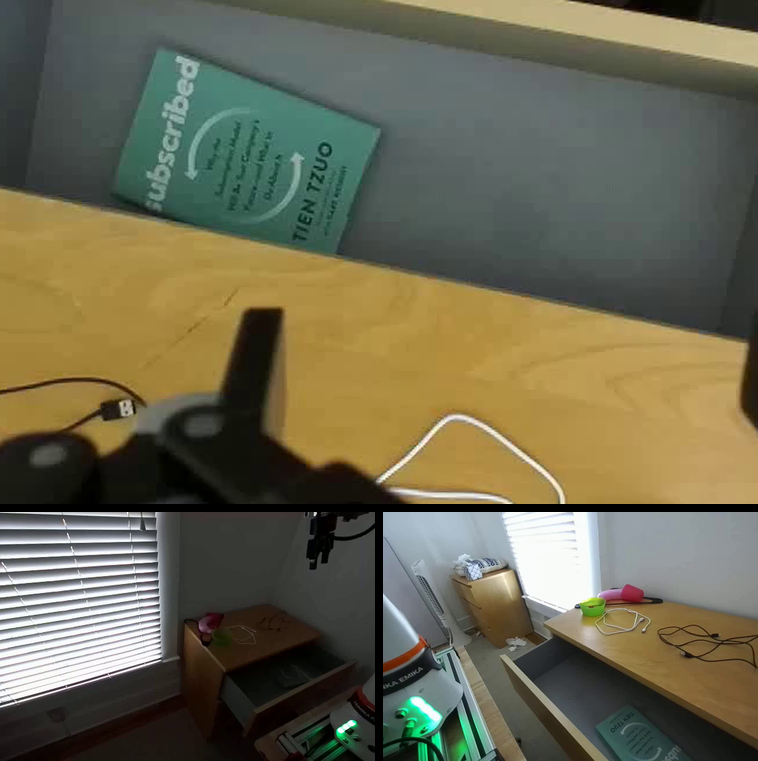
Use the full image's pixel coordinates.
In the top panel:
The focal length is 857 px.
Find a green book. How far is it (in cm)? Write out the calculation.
Pixel: (251, 151)
Edge pixels: (133, 120), (356, 199)
Span in pixels = √((356 - 133)² + (199 - 120)²) = 237 px
Physical span ≈ 23.6 cm
Depth = focal length · physical span / span in pixels = 857 · 23.6 / 237 = 85.3 cm
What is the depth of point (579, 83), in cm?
82.0
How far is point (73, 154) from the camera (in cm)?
88.7
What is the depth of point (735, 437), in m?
0.614
